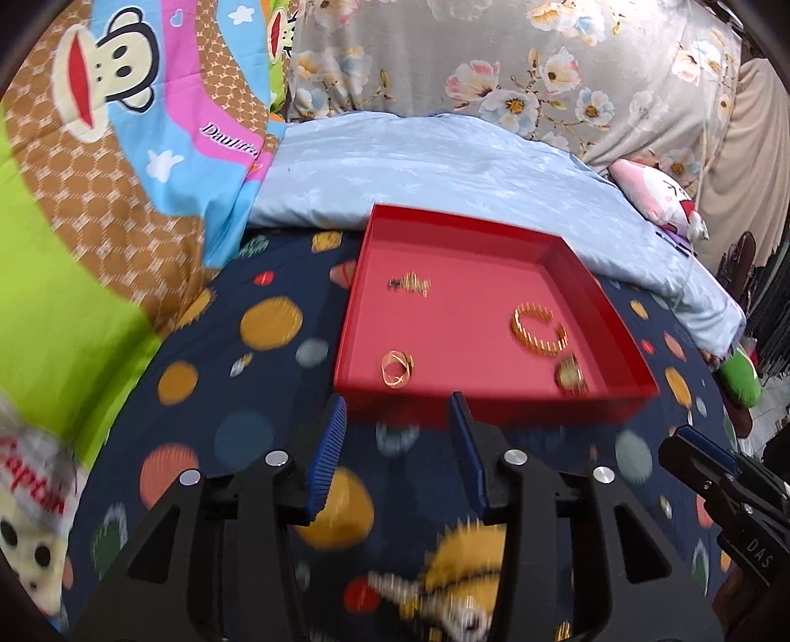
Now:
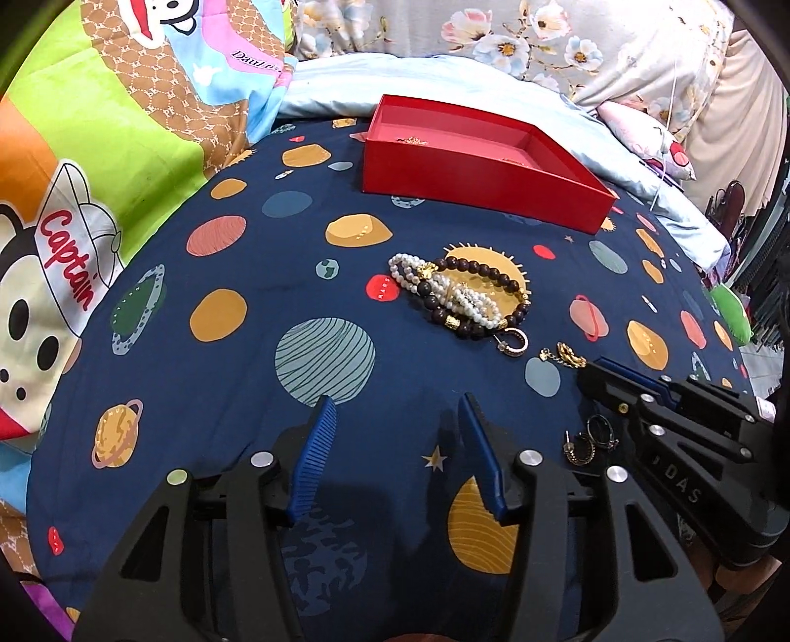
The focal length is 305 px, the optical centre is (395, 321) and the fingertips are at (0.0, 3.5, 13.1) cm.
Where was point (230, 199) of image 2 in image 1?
[179, 410]
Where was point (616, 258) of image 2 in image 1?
[642, 453]
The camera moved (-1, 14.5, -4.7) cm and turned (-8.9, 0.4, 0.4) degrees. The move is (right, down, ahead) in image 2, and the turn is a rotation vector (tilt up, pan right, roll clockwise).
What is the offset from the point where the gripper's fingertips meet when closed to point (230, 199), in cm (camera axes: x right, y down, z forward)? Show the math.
Match in image 1: (179, 410)
Lens distortion: too large to triangulate
Depth by eye ≈ 22.4 cm
Right of the camera ≈ -14.5 cm
Down from the camera ≈ -10.7 cm
Offset = (right, down, depth) − fingertips = (-14.5, -10.7, 22.4) − (0.0, 3.5, 13.1) = (-14.5, -14.2, 9.3) cm
Between the fingers? no
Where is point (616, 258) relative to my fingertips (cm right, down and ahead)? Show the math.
Match in image 1: (642, 453)
Lens distortion: too large to triangulate
Depth by eye ≈ 24.3 cm
Right of the camera ≈ 22.3 cm
Down from the camera ≈ -6.4 cm
Offset = (right, down, depth) − fingertips = (22.3, -6.4, 24.3) − (0.0, 3.5, 13.1) = (22.3, -9.9, 11.2) cm
Between the fingers? no
